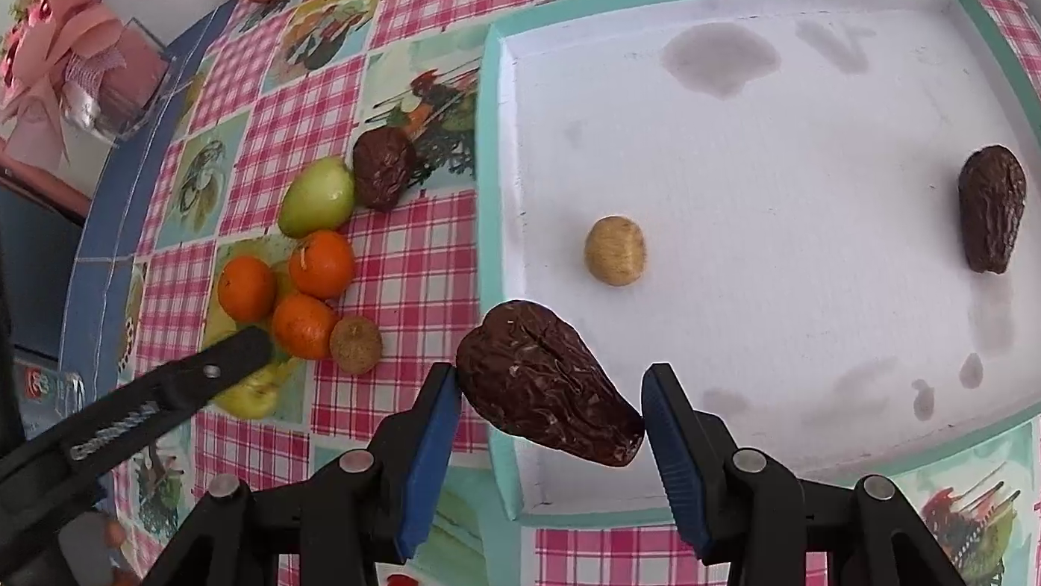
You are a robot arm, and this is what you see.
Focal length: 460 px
If the brown kiwi seen at <354, 344> and the dark wrinkled avocado seen at <546, 403> swapped places, would the brown kiwi seen at <354, 344> end up farther left in the picture? -> no
Suppose you skip the dark wrinkled avocado seen at <546, 403> except when it is nearer the camera than the brown kiwi seen at <354, 344>. Do you skip the dark wrinkled avocado seen at <546, 403>? -> no
If the camera fired its flash, would the dark wrinkled avocado seen at <546, 403> catch less of that light than the small tan fruit seen at <616, 249>? -> no
Which side of the small tan fruit seen at <616, 249>, left or right in the camera view, faces away from the brown kiwi seen at <354, 344>? -> right
